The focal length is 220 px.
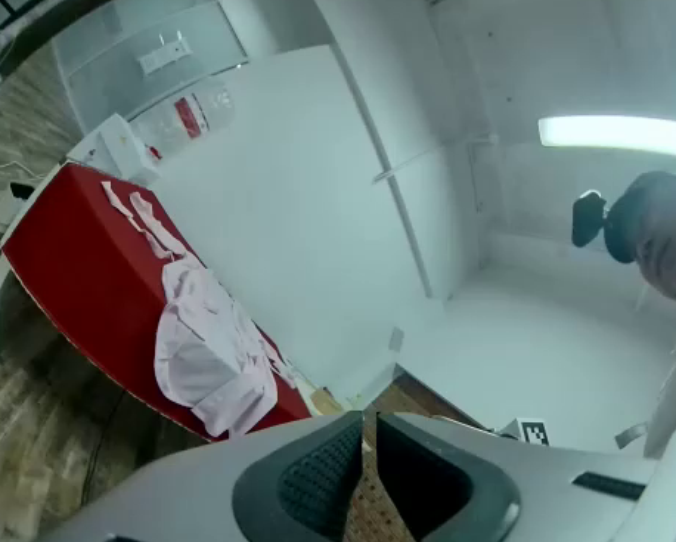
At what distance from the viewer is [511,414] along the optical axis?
101.5cm

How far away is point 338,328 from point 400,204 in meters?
1.087

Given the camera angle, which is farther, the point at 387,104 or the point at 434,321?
the point at 434,321

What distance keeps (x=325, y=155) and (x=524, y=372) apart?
2054 mm

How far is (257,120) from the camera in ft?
3.833

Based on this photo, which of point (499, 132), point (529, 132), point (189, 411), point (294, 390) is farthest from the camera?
point (499, 132)

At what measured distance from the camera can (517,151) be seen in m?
1.468

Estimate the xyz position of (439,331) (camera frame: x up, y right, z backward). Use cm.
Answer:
(-55.2, 93.8, -188.0)

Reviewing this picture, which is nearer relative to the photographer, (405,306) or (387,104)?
(387,104)

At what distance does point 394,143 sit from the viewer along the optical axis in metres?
1.529

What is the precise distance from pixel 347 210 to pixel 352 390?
145.8 cm

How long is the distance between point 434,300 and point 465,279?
1.774 feet

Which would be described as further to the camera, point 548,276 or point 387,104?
point 548,276

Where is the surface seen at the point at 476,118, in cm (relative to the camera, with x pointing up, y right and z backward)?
(140.1, 115.2, -159.6)

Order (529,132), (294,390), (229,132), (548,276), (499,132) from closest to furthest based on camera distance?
(294,390) → (229,132) → (529,132) → (499,132) → (548,276)

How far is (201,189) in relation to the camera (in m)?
1.130

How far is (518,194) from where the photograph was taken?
1652 millimetres

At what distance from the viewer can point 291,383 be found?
97.4cm

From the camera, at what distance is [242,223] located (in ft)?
4.158

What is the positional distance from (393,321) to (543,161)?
6.315ft

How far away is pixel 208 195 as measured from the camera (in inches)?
45.42

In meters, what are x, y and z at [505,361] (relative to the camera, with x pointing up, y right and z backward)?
(-0.665, 1.282, -1.329)

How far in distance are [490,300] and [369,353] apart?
131.2 centimetres
